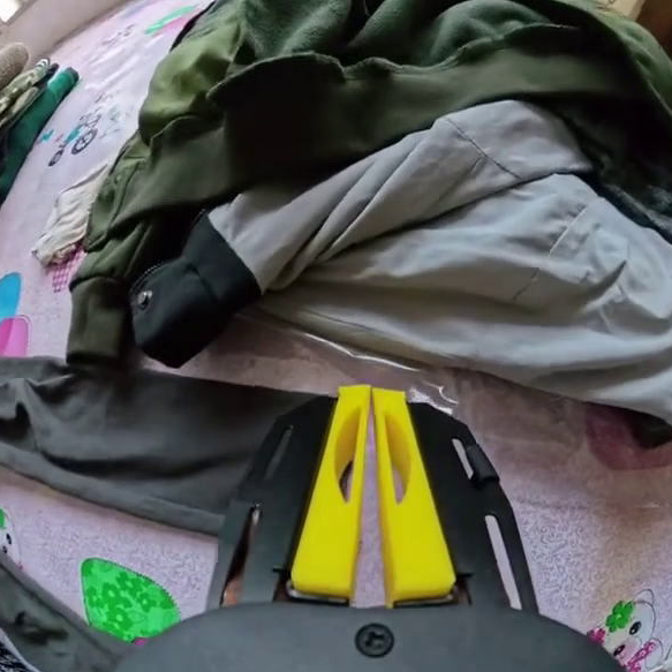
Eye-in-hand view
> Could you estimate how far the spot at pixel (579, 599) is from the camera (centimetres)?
Roughly 17cm.
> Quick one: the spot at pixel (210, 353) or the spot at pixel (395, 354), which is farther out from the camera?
The spot at pixel (210, 353).
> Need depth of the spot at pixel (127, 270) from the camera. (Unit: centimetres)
Close to 24cm.
